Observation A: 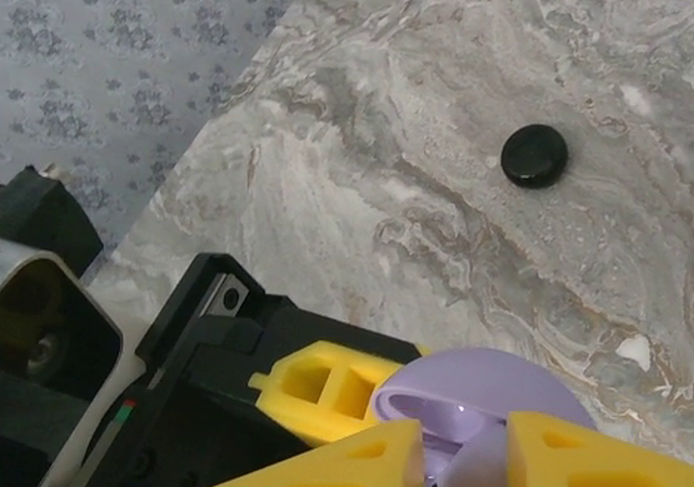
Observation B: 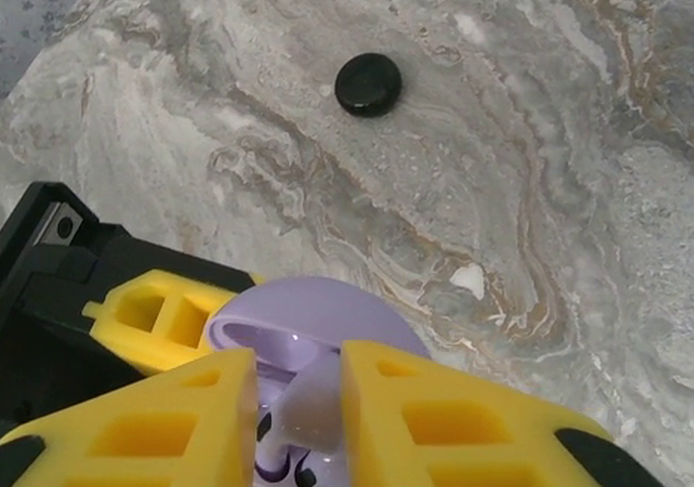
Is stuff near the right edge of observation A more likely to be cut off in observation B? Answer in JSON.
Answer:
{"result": "no"}
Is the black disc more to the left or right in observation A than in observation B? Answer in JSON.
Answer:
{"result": "right"}
